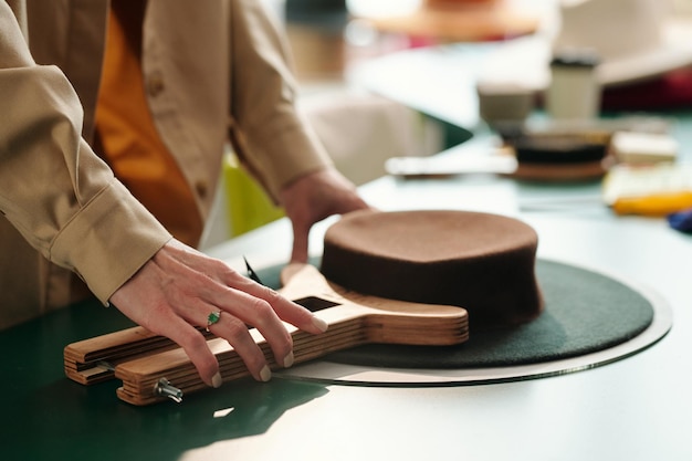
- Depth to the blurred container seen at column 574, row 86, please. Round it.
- 2.3 m
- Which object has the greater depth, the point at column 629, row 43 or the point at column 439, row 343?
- The point at column 629, row 43
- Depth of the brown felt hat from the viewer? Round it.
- 1.3 m
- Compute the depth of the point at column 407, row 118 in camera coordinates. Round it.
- 2.5 m
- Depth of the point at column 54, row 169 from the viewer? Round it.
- 1.2 m
